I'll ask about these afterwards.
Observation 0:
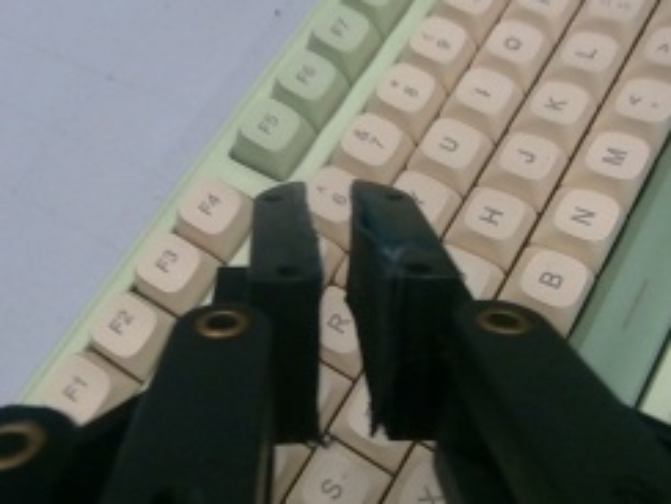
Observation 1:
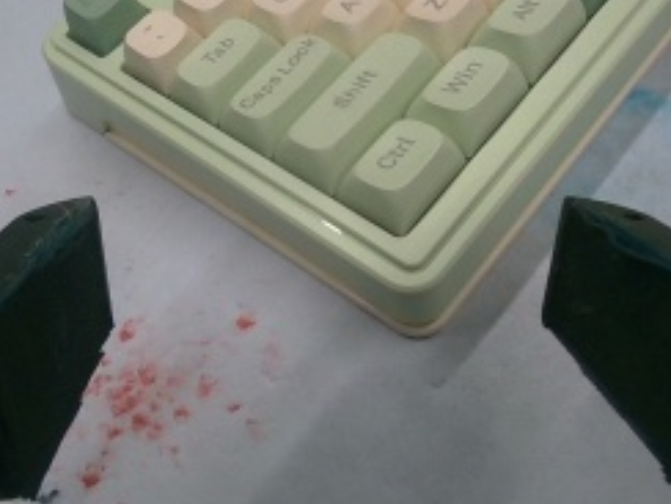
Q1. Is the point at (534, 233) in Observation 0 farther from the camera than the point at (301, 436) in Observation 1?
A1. Yes

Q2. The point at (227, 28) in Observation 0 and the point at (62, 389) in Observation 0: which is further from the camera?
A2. The point at (227, 28) in Observation 0

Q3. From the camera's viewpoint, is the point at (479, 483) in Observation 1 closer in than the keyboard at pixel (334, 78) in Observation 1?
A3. Yes

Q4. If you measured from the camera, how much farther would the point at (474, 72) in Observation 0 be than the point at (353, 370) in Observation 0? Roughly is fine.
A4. 3 cm

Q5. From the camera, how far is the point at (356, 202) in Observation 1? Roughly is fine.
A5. 13 cm

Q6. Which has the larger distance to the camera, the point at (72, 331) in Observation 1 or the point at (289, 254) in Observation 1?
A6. The point at (289, 254) in Observation 1

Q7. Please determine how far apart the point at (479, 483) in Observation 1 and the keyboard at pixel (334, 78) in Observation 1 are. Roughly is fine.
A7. 9 cm

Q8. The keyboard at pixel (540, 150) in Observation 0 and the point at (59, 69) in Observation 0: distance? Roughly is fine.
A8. 20 cm

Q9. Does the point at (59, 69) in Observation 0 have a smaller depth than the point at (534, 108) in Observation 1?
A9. No

